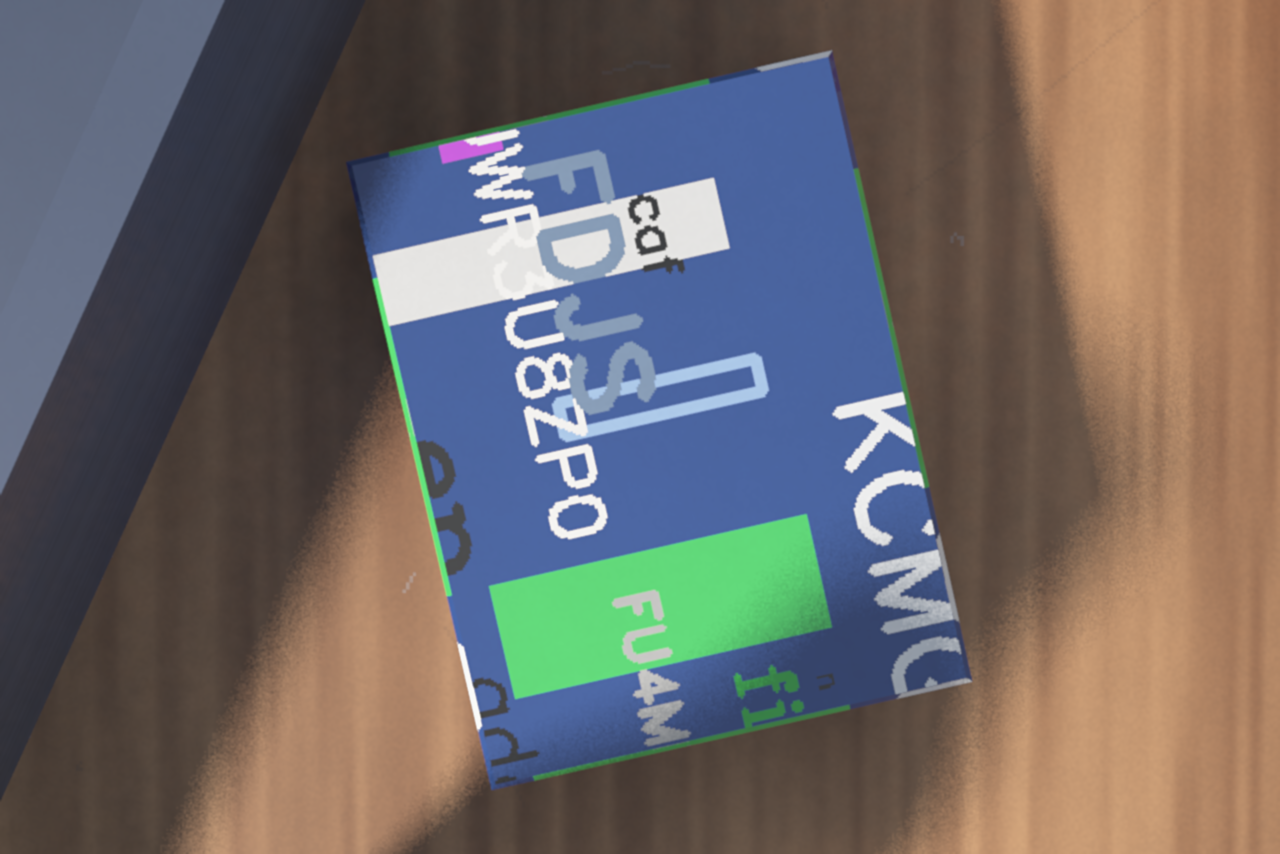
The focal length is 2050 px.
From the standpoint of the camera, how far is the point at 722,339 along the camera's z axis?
0.28 meters

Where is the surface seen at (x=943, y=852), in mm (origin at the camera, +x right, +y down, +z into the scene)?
(46, 64, 310)

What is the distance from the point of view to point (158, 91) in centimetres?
23.1

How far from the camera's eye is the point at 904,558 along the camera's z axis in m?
0.28

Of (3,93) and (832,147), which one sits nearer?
(832,147)

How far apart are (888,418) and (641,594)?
42mm

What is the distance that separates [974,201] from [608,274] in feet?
0.20

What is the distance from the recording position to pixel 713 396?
28.0 cm

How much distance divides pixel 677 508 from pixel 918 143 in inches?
2.74

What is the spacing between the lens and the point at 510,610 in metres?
0.28

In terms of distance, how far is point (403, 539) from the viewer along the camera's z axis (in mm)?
308

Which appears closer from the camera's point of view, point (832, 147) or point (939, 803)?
point (832, 147)

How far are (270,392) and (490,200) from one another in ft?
0.17

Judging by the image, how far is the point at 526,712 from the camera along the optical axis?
0.28 m

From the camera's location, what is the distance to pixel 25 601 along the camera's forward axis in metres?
0.27

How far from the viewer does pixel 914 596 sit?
281mm

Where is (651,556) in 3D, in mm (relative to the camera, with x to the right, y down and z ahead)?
(2, 18, 281)

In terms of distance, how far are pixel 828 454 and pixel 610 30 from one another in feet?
0.24

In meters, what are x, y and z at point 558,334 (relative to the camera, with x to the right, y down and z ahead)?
(-0.011, -0.013, 0.280)

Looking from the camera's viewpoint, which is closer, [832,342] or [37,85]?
[832,342]

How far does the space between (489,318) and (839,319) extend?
0.05 m
